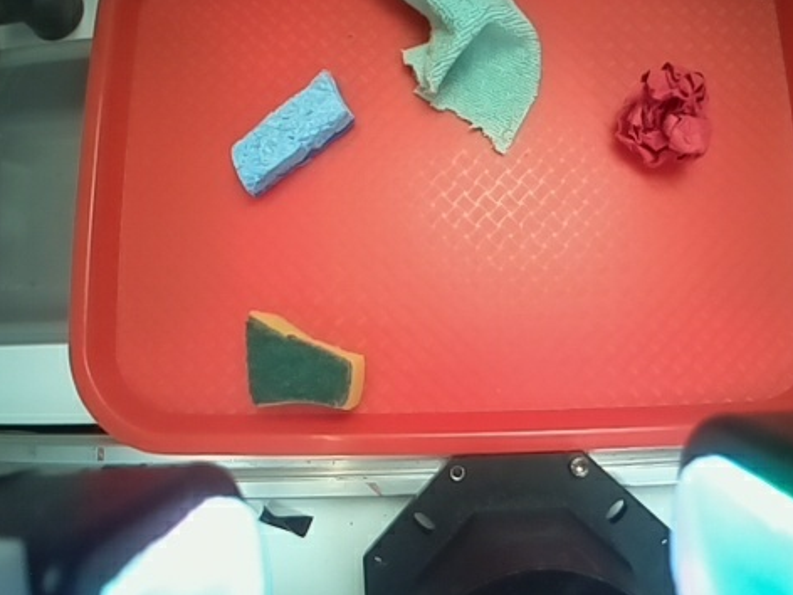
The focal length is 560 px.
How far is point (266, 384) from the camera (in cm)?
25.5
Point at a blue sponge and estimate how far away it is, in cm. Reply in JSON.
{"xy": [293, 133], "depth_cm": 27.4}
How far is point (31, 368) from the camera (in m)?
0.281
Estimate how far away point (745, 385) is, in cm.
28.4
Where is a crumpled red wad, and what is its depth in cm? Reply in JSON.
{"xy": [666, 115], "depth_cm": 26.8}
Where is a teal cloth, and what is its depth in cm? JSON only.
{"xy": [471, 39], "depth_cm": 27.6}
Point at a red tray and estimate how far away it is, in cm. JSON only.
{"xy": [471, 426], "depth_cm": 26.9}
